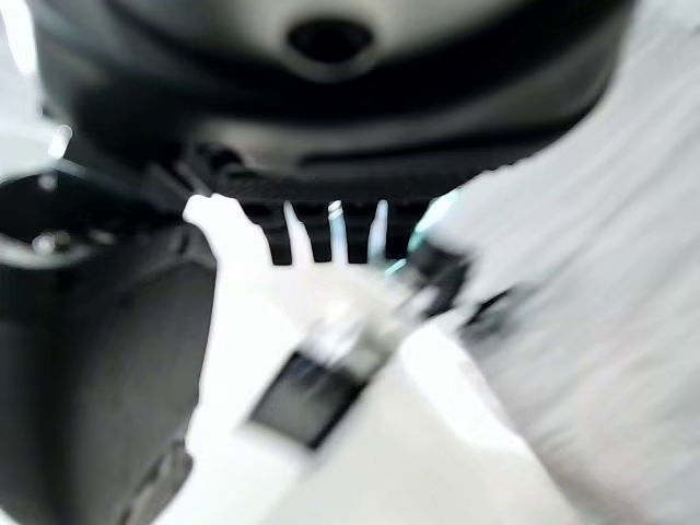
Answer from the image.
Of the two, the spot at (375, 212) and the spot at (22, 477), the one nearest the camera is the spot at (22, 477).
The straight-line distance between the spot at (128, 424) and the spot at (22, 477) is 2.0 centimeters.
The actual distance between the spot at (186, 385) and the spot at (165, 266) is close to 3.2 centimeters.
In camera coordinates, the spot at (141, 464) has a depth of 8.2 centimeters.
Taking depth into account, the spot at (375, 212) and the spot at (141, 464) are 10.4 centimeters apart.
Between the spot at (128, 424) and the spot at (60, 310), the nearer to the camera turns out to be the spot at (60, 310).
